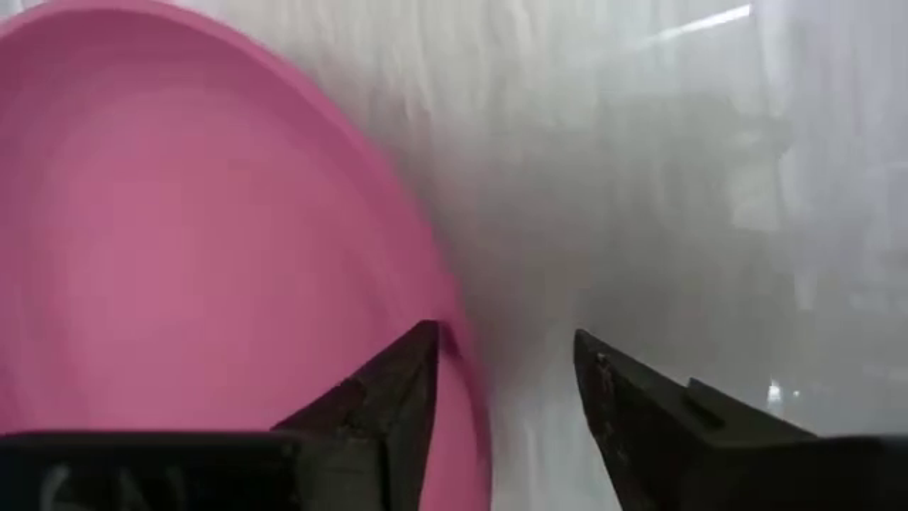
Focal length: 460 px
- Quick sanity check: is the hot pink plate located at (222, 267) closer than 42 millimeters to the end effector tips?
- no
